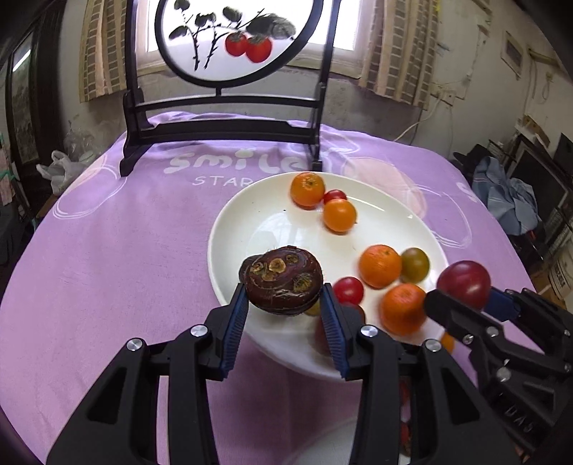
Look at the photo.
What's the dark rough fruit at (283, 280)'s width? 0.041 m
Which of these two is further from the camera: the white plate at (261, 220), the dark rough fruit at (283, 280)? the white plate
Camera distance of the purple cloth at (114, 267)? 0.186 m
